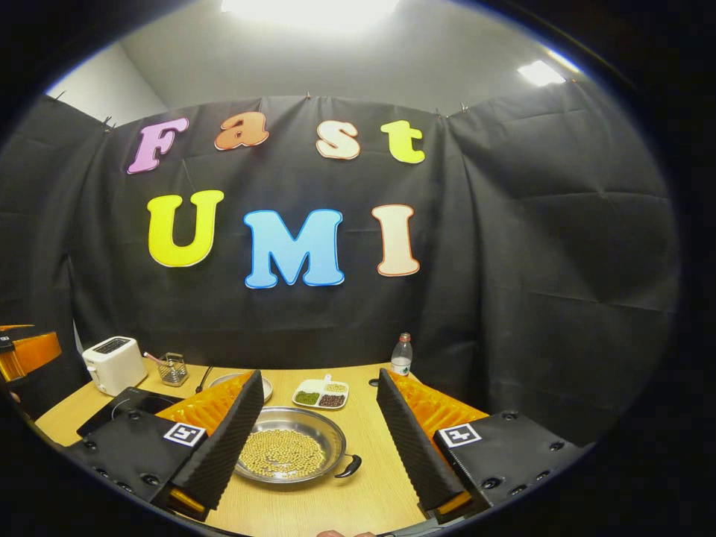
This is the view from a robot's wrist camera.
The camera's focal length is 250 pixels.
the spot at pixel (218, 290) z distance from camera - 72.2 centimetres.
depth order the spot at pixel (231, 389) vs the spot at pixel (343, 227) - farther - The spot at pixel (343, 227).
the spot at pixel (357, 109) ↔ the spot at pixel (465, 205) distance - 66.9 centimetres.
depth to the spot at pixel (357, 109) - 85.0 centimetres.
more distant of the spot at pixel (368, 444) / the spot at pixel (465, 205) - The spot at pixel (465, 205).
